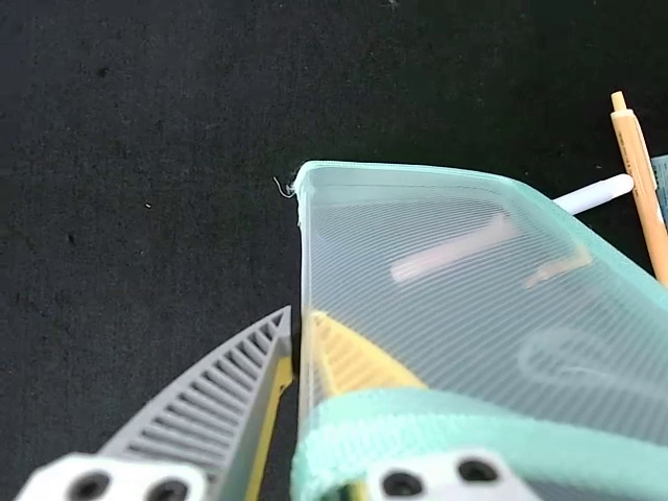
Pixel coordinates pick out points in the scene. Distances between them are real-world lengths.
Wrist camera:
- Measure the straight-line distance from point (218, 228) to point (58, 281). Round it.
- 9 centimeters
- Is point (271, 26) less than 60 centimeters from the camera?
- yes
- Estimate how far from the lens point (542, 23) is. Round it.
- 24 centimeters
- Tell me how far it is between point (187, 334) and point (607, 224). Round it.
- 23 centimeters
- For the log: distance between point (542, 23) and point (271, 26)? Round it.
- 13 centimeters
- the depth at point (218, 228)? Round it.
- 24 centimeters
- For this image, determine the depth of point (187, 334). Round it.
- 25 centimeters
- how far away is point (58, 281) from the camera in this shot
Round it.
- 24 centimeters
